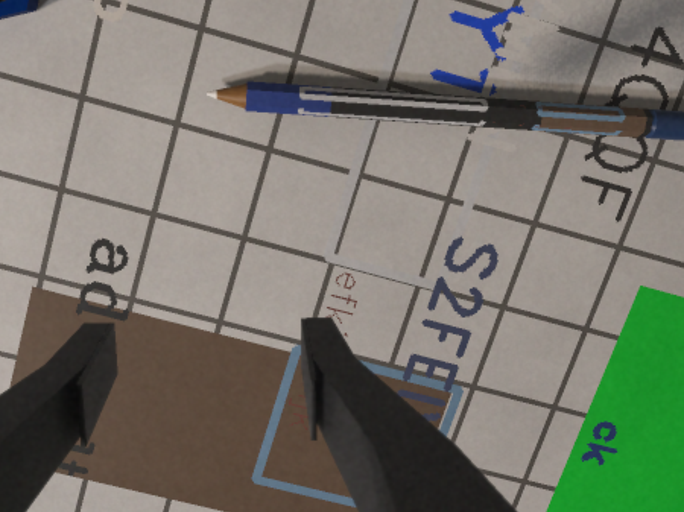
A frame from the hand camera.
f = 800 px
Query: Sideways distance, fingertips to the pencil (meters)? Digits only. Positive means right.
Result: 0.061
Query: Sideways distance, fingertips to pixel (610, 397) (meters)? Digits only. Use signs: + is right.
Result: 0.113
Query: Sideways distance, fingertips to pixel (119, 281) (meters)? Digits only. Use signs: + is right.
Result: -0.030
